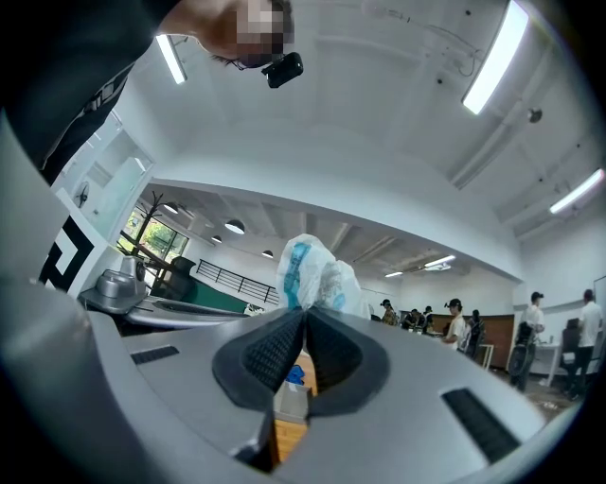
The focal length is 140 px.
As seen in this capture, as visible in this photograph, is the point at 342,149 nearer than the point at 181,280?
No

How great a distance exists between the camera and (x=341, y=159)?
177.1cm

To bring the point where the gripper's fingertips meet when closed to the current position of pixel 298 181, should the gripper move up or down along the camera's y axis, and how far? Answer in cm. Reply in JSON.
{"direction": "up", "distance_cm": 72.4}

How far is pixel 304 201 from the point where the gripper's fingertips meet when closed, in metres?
1.467

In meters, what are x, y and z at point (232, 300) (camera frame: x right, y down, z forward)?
(-0.666, 0.572, 1.183)

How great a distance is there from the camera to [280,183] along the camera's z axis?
1.611 meters

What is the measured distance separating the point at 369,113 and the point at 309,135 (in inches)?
38.33

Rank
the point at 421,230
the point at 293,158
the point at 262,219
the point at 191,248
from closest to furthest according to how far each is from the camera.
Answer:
the point at 421,230, the point at 293,158, the point at 262,219, the point at 191,248

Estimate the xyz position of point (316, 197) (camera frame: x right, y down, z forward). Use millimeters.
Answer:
(137, -458, 1533)

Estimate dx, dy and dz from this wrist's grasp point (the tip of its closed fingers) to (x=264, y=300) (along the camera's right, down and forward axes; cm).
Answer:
(-190.6, 292.8, 634.0)

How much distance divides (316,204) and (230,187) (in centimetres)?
109.9

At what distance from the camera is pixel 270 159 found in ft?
5.852

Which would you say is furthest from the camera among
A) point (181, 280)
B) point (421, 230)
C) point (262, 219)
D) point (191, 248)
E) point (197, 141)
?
point (191, 248)

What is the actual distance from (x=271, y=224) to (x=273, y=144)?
4005 mm

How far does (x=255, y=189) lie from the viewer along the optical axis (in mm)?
1583

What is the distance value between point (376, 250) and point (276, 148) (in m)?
4.556

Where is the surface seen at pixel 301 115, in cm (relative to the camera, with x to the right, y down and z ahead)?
(-4.4, -200.2, 190.1)

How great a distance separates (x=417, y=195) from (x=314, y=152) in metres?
1.517

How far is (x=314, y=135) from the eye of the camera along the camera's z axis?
1.967 m

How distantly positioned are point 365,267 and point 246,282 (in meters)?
5.813

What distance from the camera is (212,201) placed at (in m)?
5.167

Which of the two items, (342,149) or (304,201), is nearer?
(304,201)

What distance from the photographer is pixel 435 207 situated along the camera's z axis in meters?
1.517

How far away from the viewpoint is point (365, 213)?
1.459 metres

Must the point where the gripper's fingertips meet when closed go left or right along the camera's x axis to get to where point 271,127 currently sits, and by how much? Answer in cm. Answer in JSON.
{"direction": "left", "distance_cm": 56.9}

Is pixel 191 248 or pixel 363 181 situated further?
pixel 191 248

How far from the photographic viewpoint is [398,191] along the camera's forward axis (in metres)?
1.590
